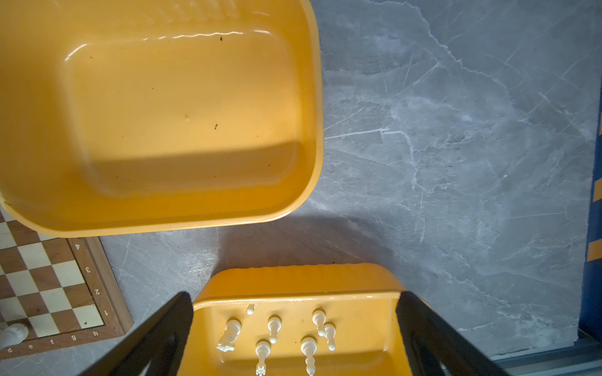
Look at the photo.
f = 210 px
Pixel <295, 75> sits 8in from the camera.
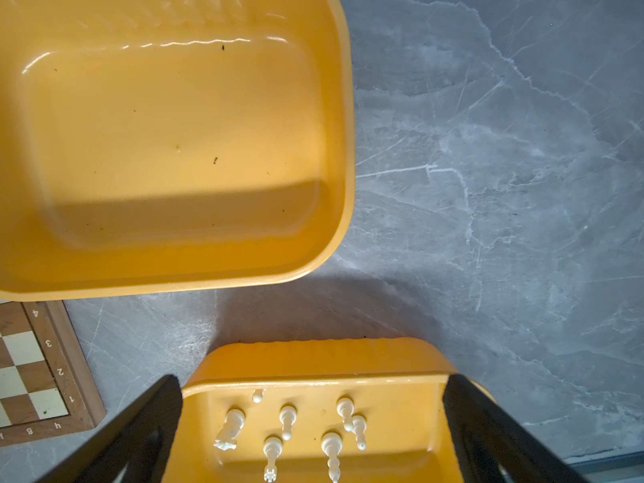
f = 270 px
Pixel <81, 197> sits 8in from the camera.
